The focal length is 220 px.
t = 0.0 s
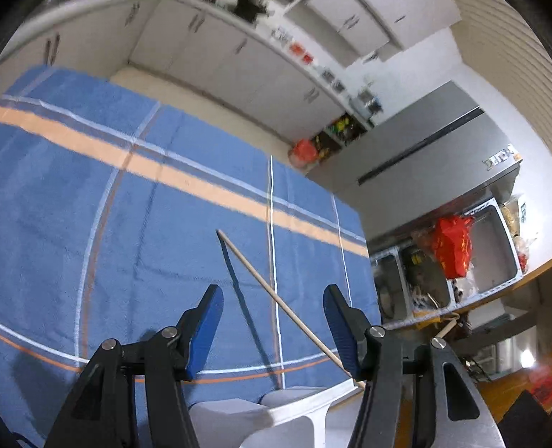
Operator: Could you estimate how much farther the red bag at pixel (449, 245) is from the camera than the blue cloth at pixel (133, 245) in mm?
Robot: 679 mm
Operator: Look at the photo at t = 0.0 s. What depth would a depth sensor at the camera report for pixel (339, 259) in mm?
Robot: 403 mm
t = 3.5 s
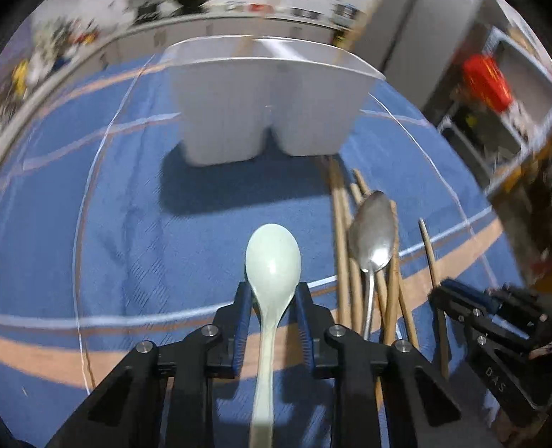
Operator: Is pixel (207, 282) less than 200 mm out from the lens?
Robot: yes
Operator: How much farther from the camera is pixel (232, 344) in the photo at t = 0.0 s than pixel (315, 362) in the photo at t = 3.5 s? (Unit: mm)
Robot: 128 mm
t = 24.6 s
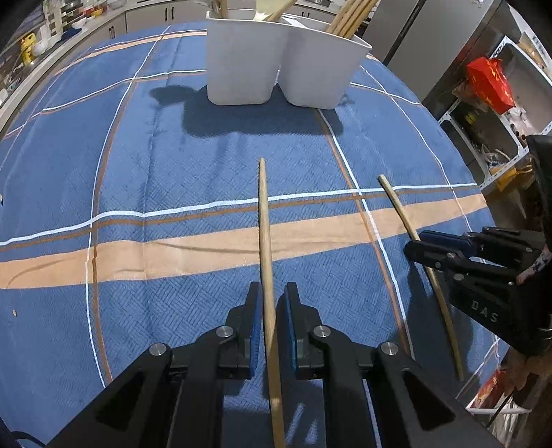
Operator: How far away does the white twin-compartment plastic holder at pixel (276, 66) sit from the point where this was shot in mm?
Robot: 161 mm
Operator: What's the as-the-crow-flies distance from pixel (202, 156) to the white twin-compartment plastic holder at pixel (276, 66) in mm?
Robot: 105 mm
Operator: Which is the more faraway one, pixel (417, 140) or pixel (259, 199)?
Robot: pixel (417, 140)
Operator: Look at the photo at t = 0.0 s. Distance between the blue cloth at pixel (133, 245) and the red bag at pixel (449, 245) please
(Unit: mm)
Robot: 1224 mm
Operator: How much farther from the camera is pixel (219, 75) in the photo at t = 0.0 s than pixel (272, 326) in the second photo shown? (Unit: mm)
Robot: 1356 mm
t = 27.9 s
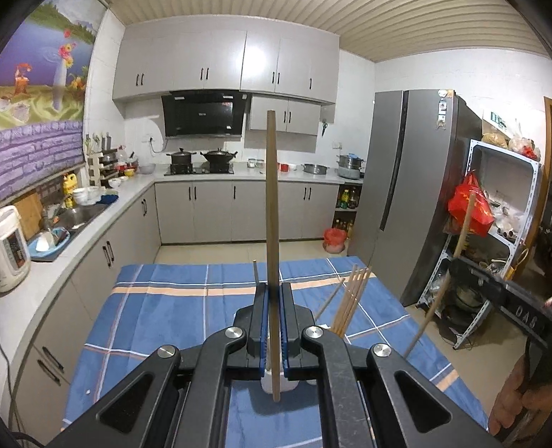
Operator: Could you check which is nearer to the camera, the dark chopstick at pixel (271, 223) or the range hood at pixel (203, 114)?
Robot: the dark chopstick
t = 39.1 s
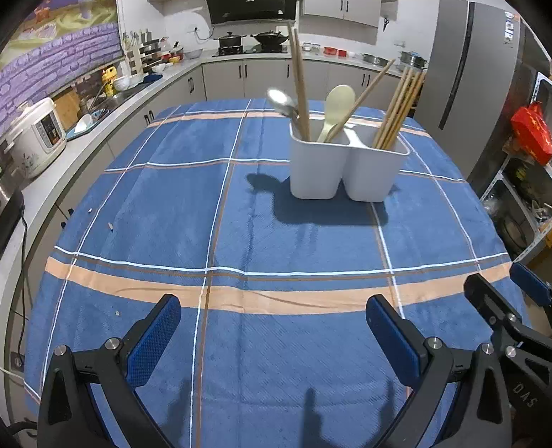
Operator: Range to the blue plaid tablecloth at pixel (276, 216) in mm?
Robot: 281 mm
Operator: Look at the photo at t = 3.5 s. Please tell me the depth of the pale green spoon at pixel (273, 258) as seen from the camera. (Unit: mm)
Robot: 132 mm
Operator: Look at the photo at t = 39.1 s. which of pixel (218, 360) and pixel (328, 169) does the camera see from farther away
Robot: pixel (328, 169)
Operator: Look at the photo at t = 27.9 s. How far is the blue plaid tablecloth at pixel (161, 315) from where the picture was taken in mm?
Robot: 432 mm
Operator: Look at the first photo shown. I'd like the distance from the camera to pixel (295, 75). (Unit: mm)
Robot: 1541 mm
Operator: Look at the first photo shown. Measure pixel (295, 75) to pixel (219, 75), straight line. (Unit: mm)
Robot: 626 mm
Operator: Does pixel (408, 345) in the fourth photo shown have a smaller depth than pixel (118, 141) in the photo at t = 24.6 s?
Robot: no
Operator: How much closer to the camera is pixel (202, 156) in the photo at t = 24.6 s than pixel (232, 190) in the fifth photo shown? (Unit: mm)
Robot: 151 mm
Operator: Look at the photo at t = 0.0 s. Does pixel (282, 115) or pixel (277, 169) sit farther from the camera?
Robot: pixel (282, 115)
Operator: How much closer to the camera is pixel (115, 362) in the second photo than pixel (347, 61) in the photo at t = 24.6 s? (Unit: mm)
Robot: 71 mm
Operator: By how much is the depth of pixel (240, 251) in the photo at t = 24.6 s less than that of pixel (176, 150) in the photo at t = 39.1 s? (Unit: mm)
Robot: 247 mm
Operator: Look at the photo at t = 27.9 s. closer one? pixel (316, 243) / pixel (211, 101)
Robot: pixel (211, 101)
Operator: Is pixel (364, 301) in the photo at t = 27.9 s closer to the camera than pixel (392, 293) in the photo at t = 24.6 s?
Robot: no
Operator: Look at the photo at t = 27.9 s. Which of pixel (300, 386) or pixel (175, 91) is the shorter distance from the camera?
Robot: pixel (300, 386)
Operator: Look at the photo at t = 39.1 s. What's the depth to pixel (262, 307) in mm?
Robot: 207 mm
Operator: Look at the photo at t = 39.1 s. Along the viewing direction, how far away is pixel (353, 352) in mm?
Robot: 176 mm
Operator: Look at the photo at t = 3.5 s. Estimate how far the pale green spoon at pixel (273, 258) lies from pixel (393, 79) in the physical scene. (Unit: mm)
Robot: 1680 mm
